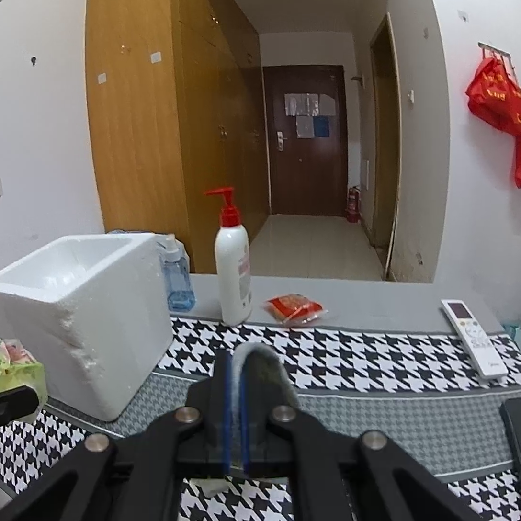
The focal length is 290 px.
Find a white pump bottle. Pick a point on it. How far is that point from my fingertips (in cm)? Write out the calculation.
Where the fingertips would meet: at (235, 361), depth ≈ 12.9 cm
White pump bottle: at (233, 270), depth ≈ 39.9 cm
Ahead = object depth − fingertip depth = 39.9 − 12.9 = 27.0 cm
Right of the fingertips ≈ -0.1 cm
Down from the fingertips ≈ -5.0 cm
Total distance = √(ahead² + right² + down²) = √(27.0² + (-0.1)² + (-5.0)²) = 27.5 cm
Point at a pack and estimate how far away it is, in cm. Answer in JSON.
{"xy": [12, 366], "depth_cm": 14.1}
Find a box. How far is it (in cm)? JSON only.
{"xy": [80, 309], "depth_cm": 23.2}
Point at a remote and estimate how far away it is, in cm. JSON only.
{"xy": [472, 337], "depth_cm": 31.1}
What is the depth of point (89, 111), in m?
1.35
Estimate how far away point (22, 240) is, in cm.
109.0
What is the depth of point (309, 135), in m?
3.29
